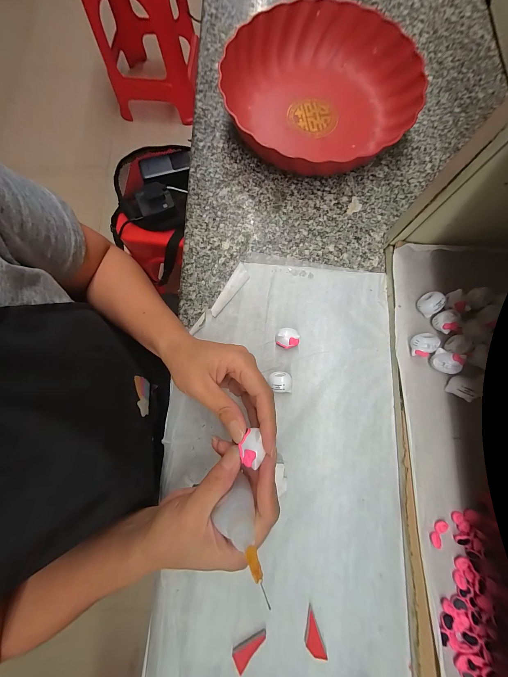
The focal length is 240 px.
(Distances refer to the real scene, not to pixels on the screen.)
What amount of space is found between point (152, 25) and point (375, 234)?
1.961 metres

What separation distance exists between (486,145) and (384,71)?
0.284 meters

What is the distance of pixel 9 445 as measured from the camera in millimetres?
149

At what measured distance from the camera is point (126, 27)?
1.300 meters

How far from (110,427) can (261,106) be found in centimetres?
44.7

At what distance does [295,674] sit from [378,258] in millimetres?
424

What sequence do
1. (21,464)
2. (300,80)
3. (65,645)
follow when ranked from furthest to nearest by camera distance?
(65,645) → (300,80) → (21,464)

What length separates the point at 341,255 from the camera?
11.66 inches

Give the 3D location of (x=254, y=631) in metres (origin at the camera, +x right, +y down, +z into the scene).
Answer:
(0.001, 0.269, 0.220)

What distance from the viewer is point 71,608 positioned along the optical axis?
20.5 centimetres

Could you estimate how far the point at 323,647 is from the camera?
0.217 metres

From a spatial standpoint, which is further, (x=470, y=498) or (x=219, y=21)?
(x=219, y=21)

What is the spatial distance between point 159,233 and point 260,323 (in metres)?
0.464

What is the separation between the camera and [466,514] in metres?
0.226

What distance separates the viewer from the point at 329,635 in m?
0.220

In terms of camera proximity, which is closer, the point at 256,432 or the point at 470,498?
the point at 256,432

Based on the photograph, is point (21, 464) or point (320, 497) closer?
point (21, 464)

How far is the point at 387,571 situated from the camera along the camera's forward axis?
23.0 centimetres

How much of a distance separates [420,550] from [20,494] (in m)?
0.326

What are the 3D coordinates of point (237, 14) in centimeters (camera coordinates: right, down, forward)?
(-2.6, -51.6, 38.3)

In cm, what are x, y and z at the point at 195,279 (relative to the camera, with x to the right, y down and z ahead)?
(-7.1, -7.1, 29.2)

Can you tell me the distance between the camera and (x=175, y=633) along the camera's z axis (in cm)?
22.3

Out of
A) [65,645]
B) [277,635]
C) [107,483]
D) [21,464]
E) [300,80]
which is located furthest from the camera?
[65,645]
